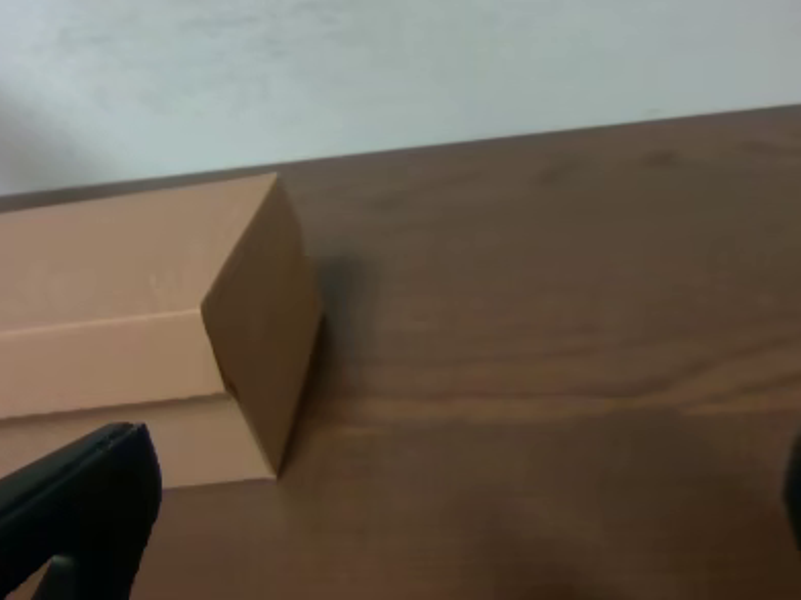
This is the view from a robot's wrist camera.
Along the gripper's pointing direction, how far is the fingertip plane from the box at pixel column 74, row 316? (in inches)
6.1

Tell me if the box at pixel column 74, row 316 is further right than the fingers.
no

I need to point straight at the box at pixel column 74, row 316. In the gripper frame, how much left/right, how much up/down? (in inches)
left 6.2; down 2.8

